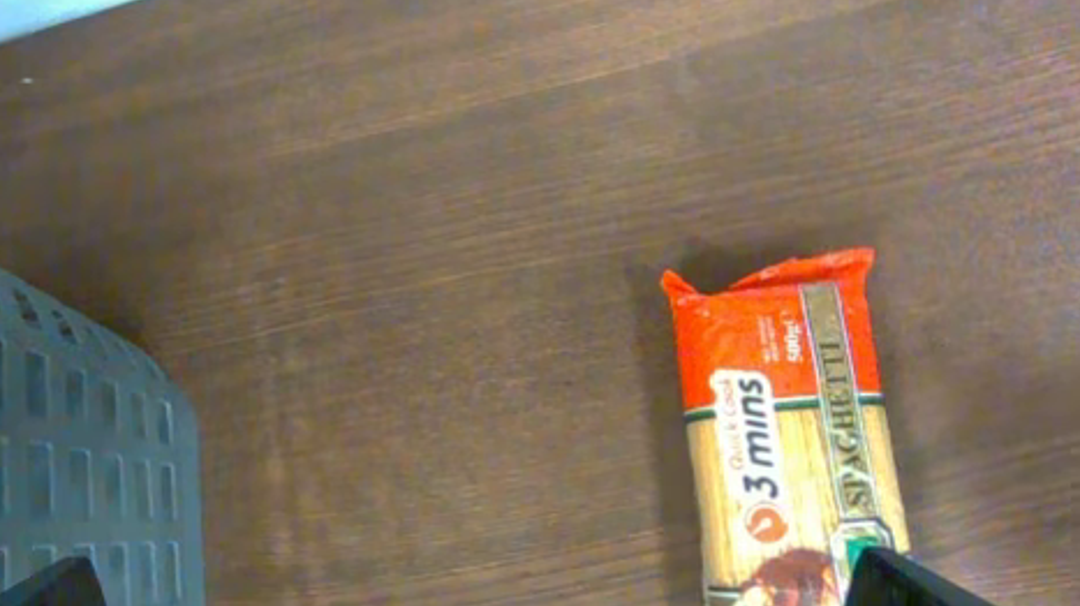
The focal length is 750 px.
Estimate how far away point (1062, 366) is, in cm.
33.6
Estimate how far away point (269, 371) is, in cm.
41.3
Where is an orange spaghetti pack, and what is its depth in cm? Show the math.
Pixel: (780, 366)
Edge pixels: (702, 514), (897, 490)
Size in the image = √((897 - 702)² + (514 - 490)²) = 196 px
Real size ≈ 8.0 cm
Distance = focal length × real size / size in the image = 750 × 8.0 / 196 = 30.6 cm
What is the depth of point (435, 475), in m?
0.38
